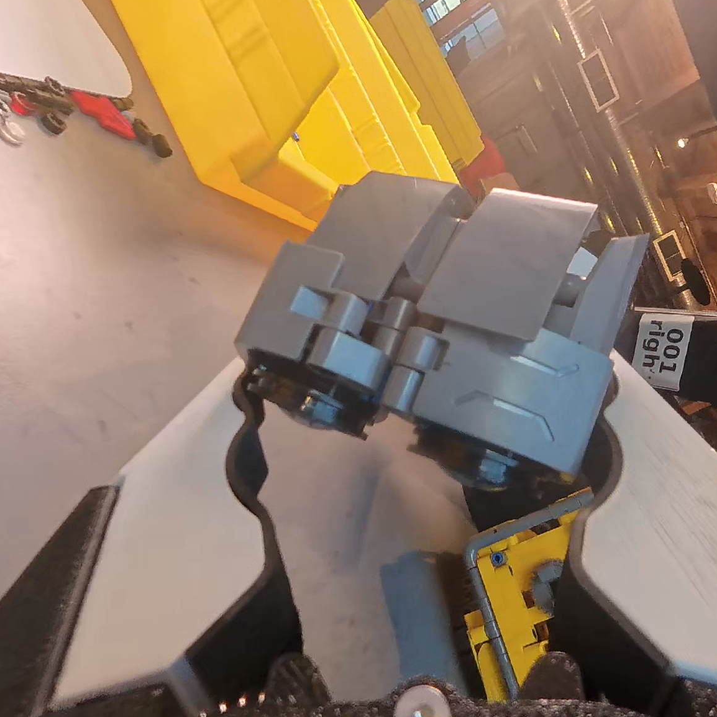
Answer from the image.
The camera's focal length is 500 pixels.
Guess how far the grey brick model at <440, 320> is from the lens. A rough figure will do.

Around 10 cm

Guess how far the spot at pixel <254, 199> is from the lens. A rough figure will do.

Around 34 cm

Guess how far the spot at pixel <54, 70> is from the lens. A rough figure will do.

Around 24 cm

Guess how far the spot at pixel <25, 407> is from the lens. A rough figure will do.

Around 16 cm

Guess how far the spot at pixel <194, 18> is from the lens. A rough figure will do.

Around 30 cm

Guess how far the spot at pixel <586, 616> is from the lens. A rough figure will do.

Around 6 cm

